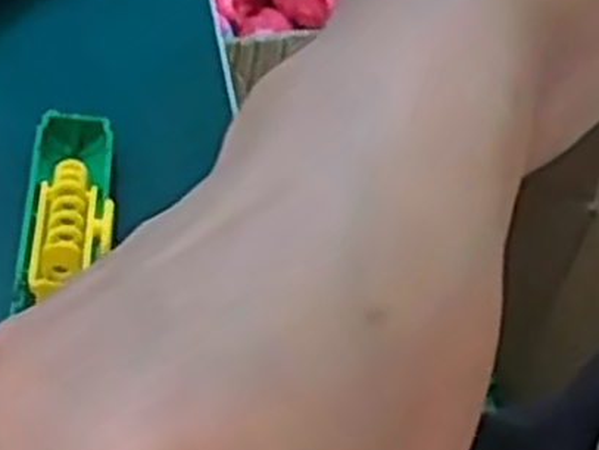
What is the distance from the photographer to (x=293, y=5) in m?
1.07

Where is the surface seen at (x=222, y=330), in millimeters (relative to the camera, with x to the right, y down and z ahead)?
(-9, 13, 132)

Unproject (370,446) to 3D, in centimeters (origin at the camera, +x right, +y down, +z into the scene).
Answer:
(0.9, 2.8, 13.7)

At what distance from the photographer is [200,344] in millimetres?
130

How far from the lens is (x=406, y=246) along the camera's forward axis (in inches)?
6.06

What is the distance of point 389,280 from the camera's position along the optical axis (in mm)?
148

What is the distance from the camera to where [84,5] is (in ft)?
1.08

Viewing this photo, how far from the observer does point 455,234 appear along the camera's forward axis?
0.521ft

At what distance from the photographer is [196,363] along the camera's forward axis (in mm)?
128

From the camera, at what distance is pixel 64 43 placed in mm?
315

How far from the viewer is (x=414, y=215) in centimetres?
15.9

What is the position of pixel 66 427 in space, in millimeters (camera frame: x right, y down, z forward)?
(-28, 24, 126)
